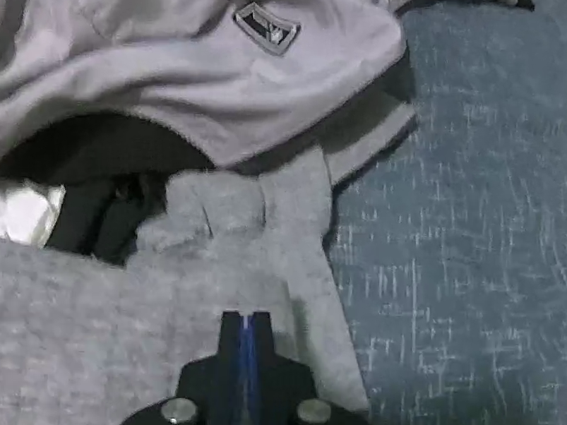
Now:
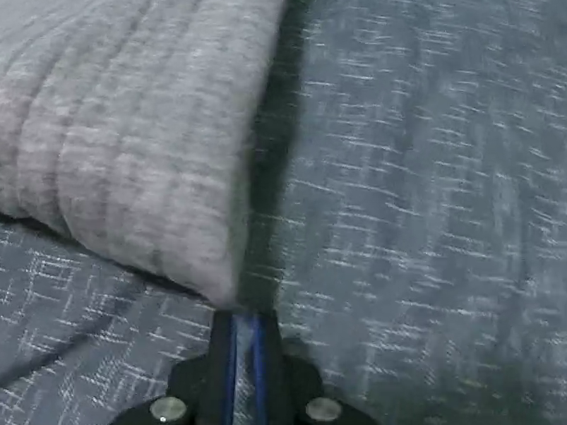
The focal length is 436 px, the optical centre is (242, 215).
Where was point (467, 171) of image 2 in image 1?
out of view
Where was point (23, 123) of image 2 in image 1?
out of view
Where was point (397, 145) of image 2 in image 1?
out of view
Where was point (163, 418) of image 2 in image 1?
on the gripper
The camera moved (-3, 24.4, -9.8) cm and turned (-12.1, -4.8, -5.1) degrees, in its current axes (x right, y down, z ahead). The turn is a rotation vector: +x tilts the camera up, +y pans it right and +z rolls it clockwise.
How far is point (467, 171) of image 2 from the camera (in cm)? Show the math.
In image 1: out of view, so can't triangulate
Estimated depth ≈ 16.6 cm
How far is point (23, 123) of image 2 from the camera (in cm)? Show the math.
In image 1: out of view, so can't triangulate
Estimated depth ≈ 13.5 cm
